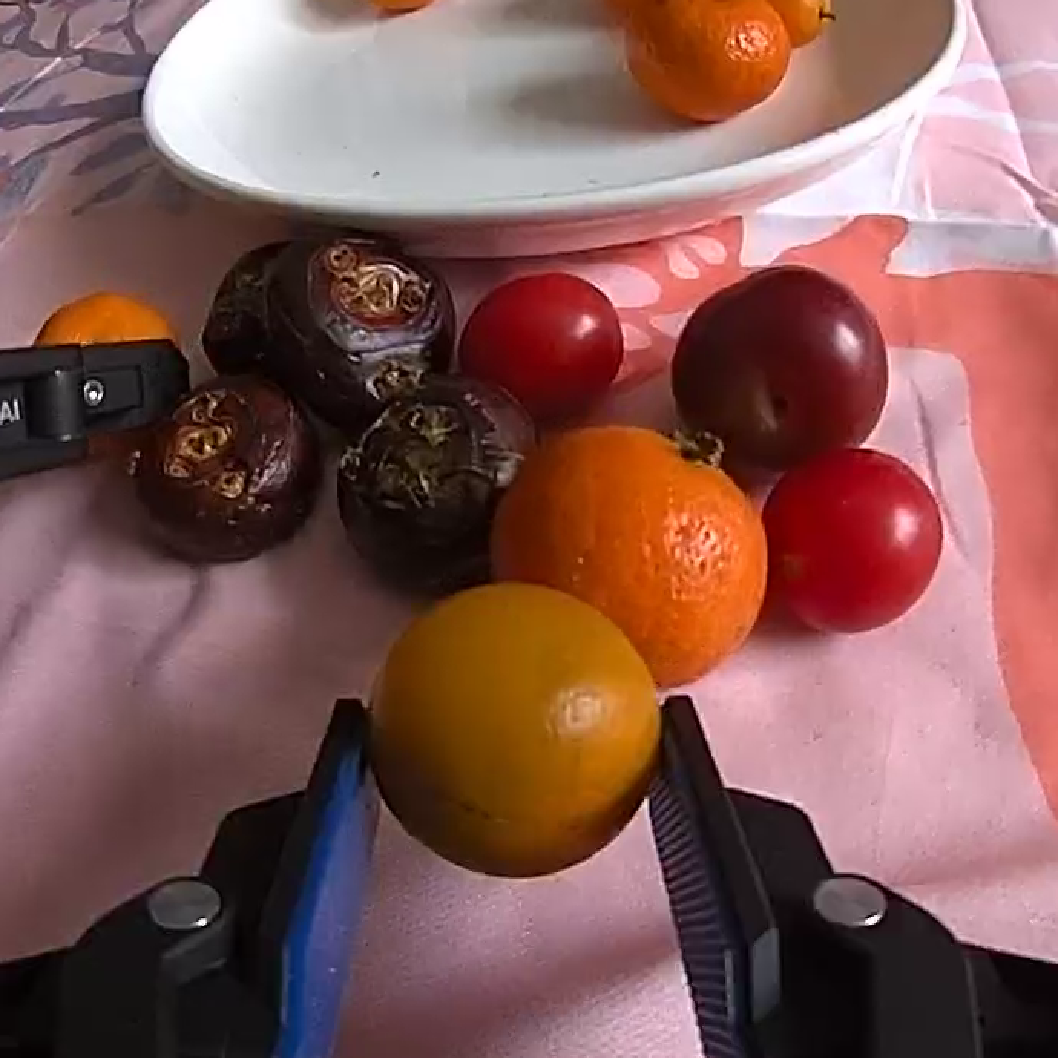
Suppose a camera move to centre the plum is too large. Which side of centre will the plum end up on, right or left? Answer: left
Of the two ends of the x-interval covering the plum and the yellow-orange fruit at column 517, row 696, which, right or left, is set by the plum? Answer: right
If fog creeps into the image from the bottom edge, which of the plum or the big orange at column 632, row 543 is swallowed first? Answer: the big orange
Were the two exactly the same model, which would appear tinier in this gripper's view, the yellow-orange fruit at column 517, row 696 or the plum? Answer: the plum
